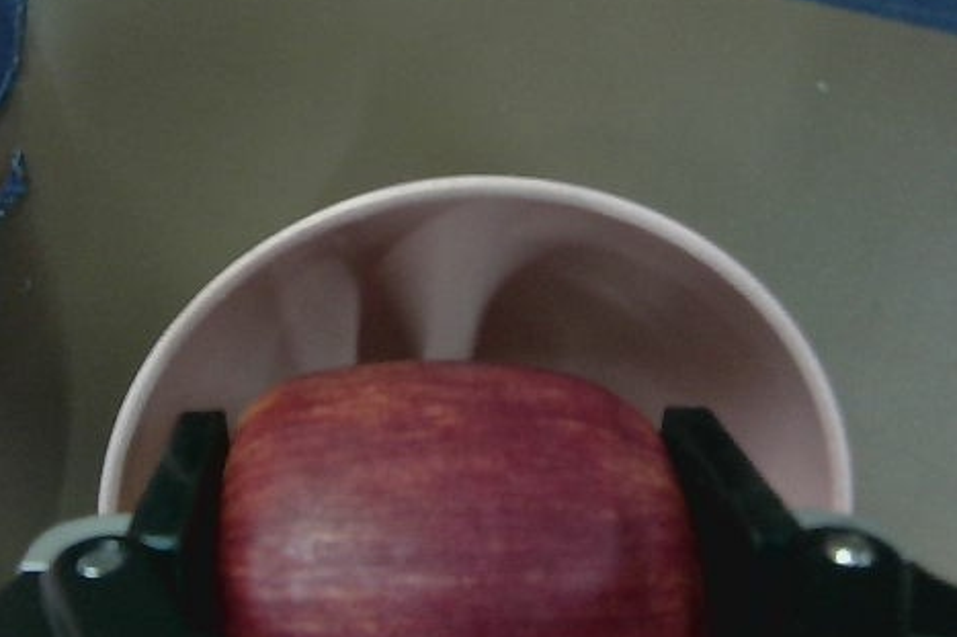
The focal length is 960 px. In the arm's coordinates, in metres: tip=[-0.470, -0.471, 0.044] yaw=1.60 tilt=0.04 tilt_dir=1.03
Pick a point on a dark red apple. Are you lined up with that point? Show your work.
Dark red apple: at (449, 527)
Spot straight below the gripper: (442, 460)
Gap right in the image ≈ -0.002 m
Gap up in the image ≈ 0.011 m (as if seen from straight overhead; perspective puts the point's pixel below the landing spot)
Image right, in the arm's axes = (cos(yaw), sin(yaw)) = (cos(1.60), sin(1.60)) = (-0.029, 1.000)
Image up, in the arm's axes = (-sin(yaw), cos(yaw)) = (-1.000, -0.029)
Move = gap right × image right + gap up × image up = -0.002 × (-0.029, 1.000) + 0.011 × (-1.000, -0.029) = (-0.011, -0.002) m
New position = tip + move = (-0.470, -0.471) + (-0.011, -0.002) = (-0.481, -0.473) m
Length of the move = √((-0.011)² + (-0.002)²) = 0.011 m
Lined up (within 0.02 m)? 0.011 < 0.02, so yes
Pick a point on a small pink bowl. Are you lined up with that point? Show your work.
Small pink bowl: at (562, 255)
Spot straight below the gripper: (442, 460)
Gap right in the image ≈ 0.026 m
Gap up in the image ≈ 0.026 m
Image right, in the arm's axes = (cos(yaw), sin(yaw)) = (cos(1.60), sin(1.60)) = (-0.029, 1.000)
Image up, in the arm's axes = (-sin(yaw), cos(yaw)) = (-1.000, -0.029)
Move = gap right × image right + gap up × image up = 0.026 × (-0.029, 1.000) + 0.026 × (-1.000, -0.029) = (-0.027, 0.025) m
New position = tip + move = (-0.470, -0.471) + (-0.027, 0.025) = (-0.497, -0.446) m
Length of the move = √((-0.027)² + 0.025²) = 0.037 m
Lined up (within 0.02 m)? 0.037 ≥ 0.02, so no
